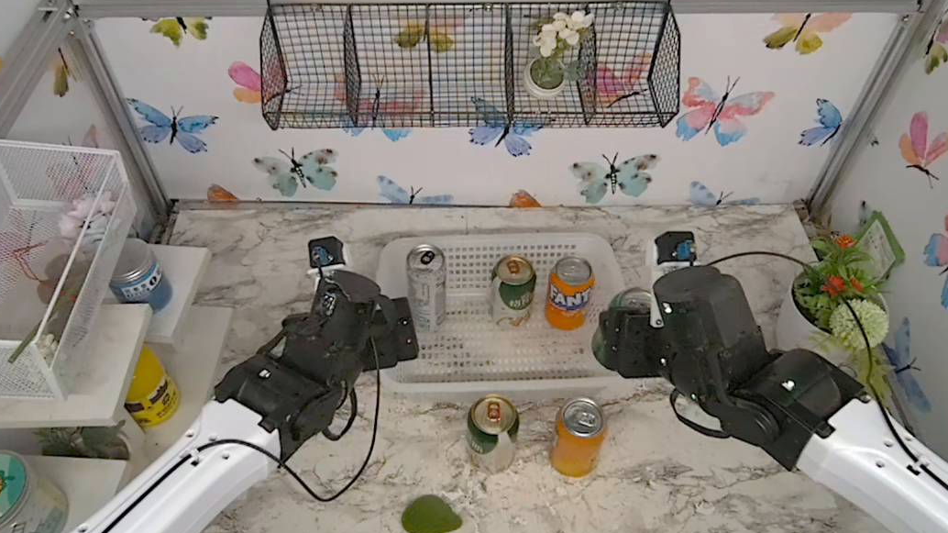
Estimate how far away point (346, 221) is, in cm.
121.9
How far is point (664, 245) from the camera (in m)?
0.681
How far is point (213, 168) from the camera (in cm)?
120.6
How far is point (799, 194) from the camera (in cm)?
123.7
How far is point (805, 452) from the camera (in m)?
0.512
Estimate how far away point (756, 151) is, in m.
1.172
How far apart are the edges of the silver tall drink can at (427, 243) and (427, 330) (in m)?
0.141
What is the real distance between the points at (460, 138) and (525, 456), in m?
0.527
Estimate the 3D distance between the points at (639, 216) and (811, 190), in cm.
31.3
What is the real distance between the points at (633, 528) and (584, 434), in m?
0.150
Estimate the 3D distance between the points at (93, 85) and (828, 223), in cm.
125.5
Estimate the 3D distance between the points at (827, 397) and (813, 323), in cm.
46.3
